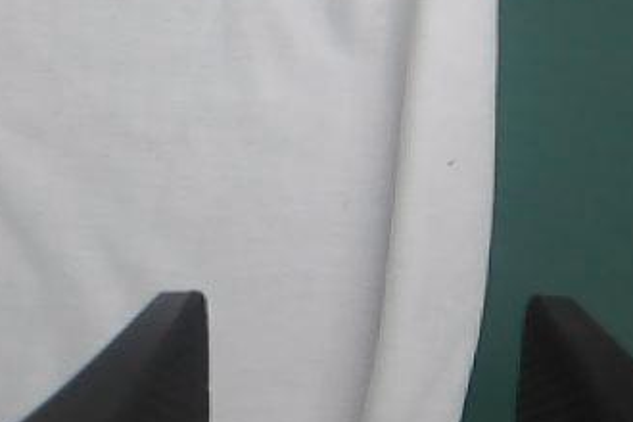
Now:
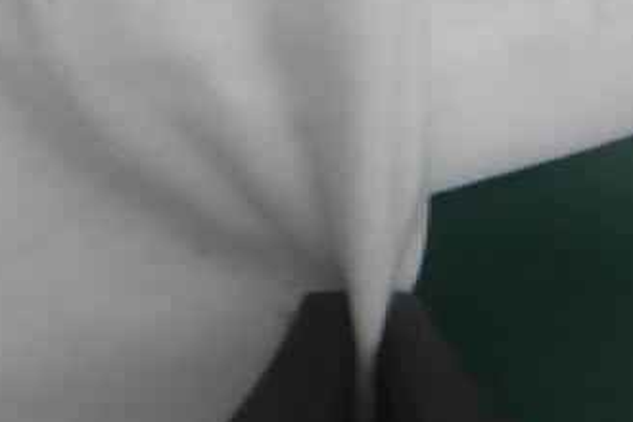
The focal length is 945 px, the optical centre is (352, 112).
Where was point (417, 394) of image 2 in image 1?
on the gripper
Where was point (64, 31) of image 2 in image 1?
out of view
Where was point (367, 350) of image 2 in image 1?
on the gripper
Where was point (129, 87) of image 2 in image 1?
out of view
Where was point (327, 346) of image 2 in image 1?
on the gripper
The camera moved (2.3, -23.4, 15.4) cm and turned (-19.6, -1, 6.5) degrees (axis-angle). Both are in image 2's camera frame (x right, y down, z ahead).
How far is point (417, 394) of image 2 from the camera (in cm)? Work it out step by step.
Match in image 1: it moves with the camera, so can't triangulate
Depth ≈ 9.2 cm
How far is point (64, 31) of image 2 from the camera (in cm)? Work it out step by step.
Match in image 1: out of view, so can't triangulate
Depth ≈ 15.3 cm
